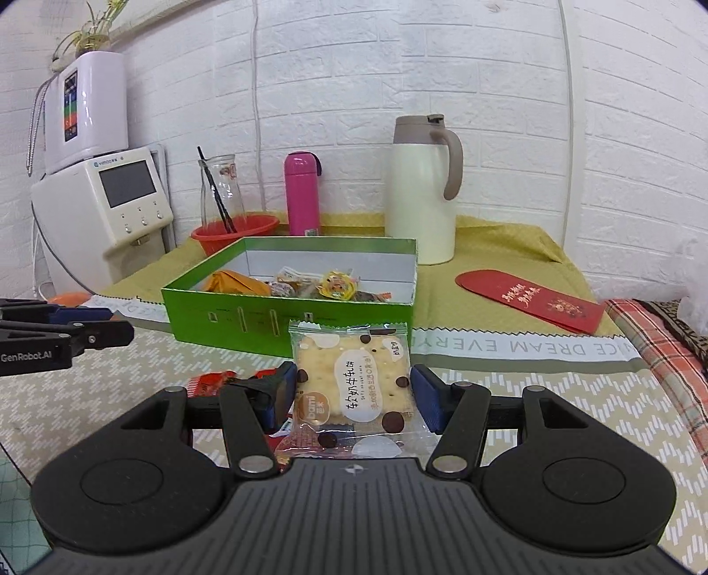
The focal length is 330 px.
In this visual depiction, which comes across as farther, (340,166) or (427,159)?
(340,166)

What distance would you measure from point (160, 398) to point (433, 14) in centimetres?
73.1

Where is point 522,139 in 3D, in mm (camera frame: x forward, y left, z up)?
(546, -330, 296)

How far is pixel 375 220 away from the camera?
2.228 ft

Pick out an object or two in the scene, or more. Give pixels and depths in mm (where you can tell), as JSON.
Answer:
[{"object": "white dispenser", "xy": [115, 208], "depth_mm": 588}, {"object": "red envelope", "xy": [531, 300], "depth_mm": 416}, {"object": "clear cracker packet", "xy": [352, 385]}]

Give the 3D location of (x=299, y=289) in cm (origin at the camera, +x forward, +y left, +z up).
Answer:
(39.0, 6.7, -0.1)

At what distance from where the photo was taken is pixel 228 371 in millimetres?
302

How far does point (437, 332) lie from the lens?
36.2 cm

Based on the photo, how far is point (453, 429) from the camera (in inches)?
2.71

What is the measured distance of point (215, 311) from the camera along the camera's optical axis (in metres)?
0.323

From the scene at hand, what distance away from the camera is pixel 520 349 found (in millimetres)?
320

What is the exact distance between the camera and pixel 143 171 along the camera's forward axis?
676 mm

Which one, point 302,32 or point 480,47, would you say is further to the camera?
point 302,32

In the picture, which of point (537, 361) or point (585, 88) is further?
point (585, 88)

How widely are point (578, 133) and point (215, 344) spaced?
728 mm

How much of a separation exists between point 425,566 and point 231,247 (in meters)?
0.501

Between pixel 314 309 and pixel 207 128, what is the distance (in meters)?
0.642

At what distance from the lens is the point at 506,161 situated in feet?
1.884
